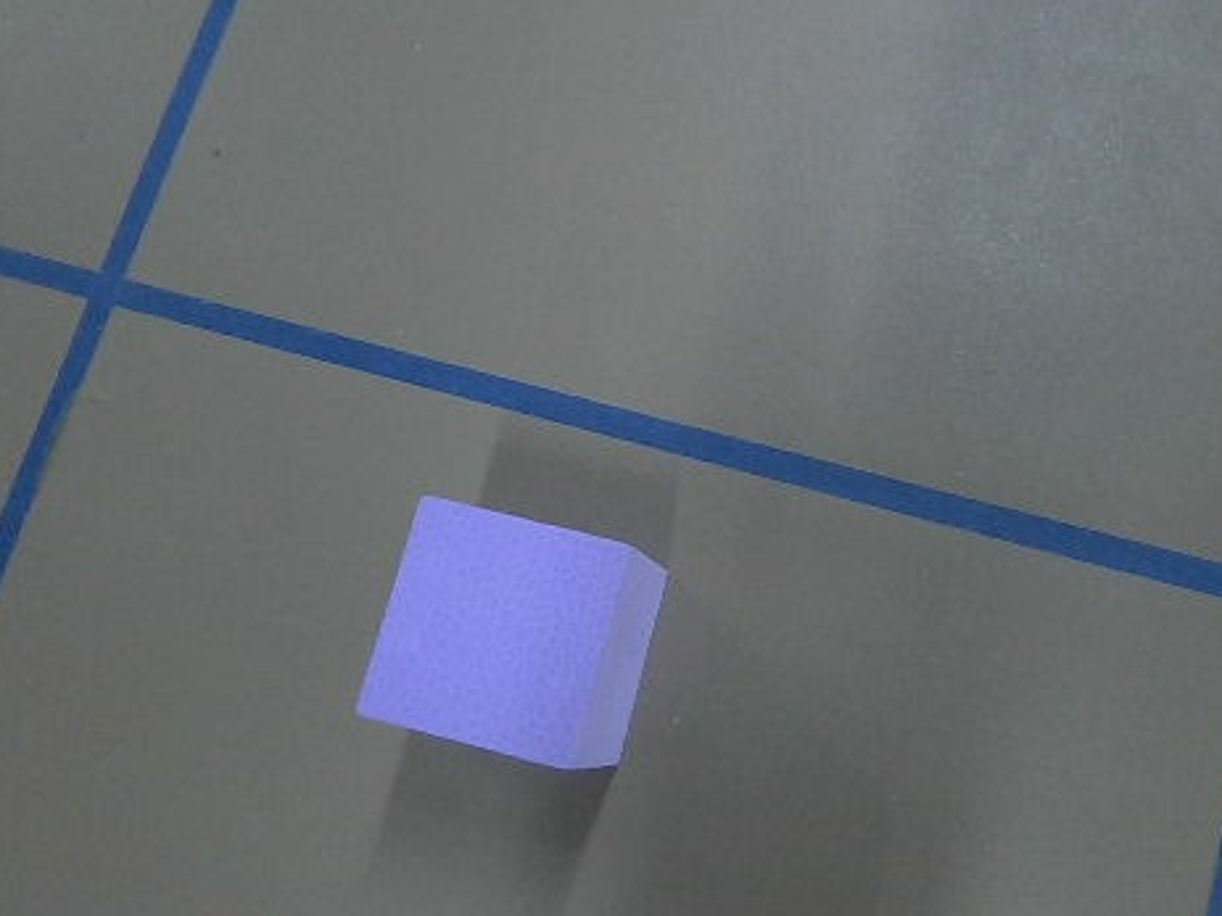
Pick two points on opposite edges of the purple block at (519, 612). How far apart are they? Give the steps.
Actual size ≈ 5.9 cm
Edge pixels: (484, 746), (543, 526)
Size in pixels = √((543 - 484)² + (746 - 526)²) = 228 px
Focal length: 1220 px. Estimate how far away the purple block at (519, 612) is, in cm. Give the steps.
Distance from the camera = focal length · actual size / size in pixels = 1220 · 5.9 / 228 = 31.6 cm
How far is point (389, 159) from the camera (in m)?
0.426
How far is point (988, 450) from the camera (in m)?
0.382
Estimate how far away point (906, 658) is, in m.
0.370
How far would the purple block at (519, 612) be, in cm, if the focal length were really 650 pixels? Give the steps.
Distance from the camera = focal length · actual size / size in pixels = 650 · 5.9 / 228 = 16.8 cm
